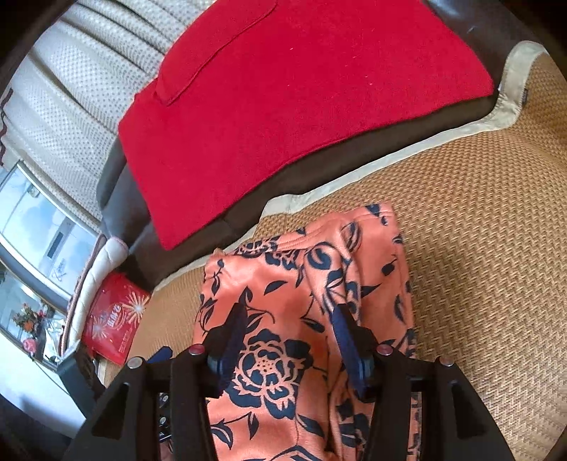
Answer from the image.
<question>Verify: the spot at pixel column 362, row 294 has smaller depth from the camera than the spot at pixel column 229, row 294.</question>
<answer>yes</answer>
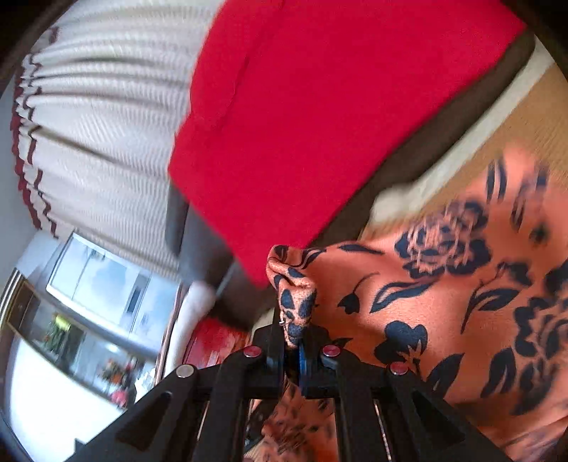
<question>Verify: the spot at pixel column 300, row 93 has smaller depth from the camera than the spot at pixel column 364, row 77.</question>
<answer>no</answer>
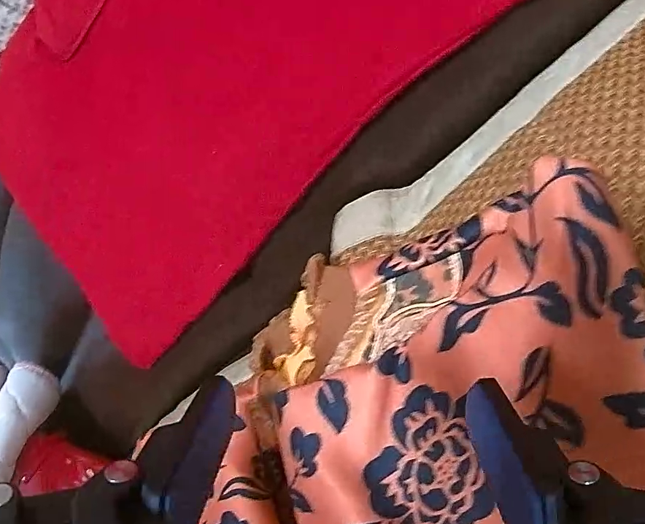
<question>Verify: the spot at pixel column 487, row 505 has smaller depth from the camera than the spot at pixel column 377, row 243.</question>
<answer>yes</answer>
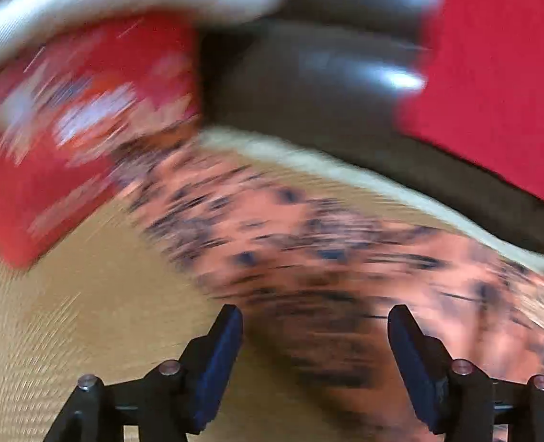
<question>Verify: the spot at pixel column 351, row 51 has smaller depth from the camera than the spot at pixel column 119, row 311.</question>
<answer>no</answer>
